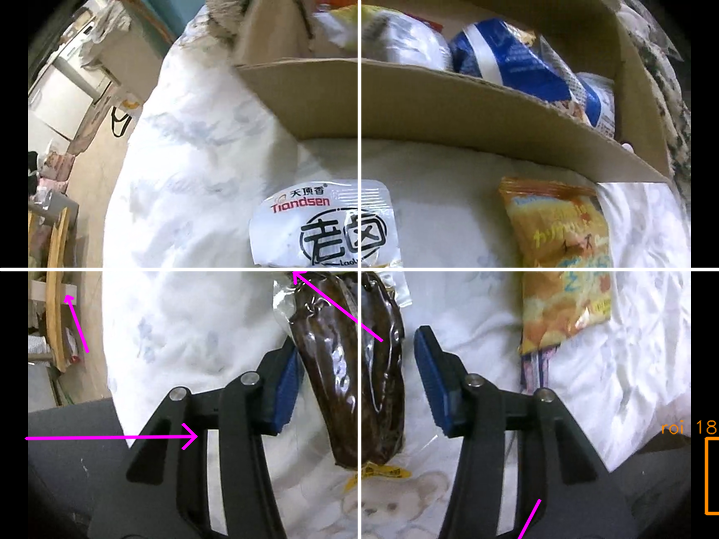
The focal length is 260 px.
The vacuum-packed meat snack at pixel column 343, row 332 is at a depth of 9.6 centimetres.
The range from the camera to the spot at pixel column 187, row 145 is 15.4 centimetres.
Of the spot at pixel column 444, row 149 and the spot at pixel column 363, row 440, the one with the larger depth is the spot at pixel column 444, row 149.
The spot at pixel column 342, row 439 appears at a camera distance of 8.5 centimetres.
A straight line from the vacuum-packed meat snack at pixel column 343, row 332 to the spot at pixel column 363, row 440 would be 4.6 centimetres long.
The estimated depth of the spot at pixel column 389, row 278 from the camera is 11.4 centimetres.
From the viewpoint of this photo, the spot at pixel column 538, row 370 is 12.5 centimetres away.
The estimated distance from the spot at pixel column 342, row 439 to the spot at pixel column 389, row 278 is 7.3 centimetres.
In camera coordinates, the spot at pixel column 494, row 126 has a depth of 10.4 centimetres.
